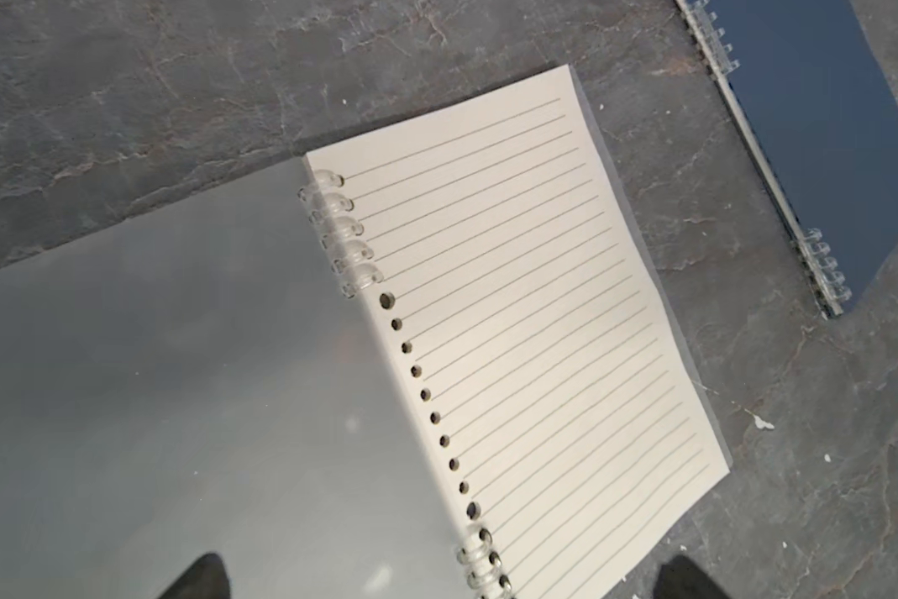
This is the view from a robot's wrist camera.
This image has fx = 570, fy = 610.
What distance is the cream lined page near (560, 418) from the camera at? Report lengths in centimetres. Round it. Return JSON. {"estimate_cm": 25}
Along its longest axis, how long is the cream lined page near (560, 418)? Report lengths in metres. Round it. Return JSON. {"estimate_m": 0.21}
